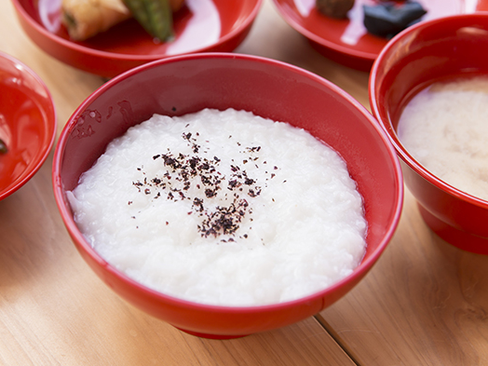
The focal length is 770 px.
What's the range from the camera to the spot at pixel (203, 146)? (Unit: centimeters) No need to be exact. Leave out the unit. 30
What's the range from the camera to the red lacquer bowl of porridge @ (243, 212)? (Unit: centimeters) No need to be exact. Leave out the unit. 28
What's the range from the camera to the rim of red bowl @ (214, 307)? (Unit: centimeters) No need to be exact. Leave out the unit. 24
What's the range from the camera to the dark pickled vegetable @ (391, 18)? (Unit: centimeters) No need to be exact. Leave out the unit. 38
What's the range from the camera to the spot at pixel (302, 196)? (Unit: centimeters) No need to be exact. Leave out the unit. 29
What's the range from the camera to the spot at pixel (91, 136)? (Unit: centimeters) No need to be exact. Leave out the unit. 29
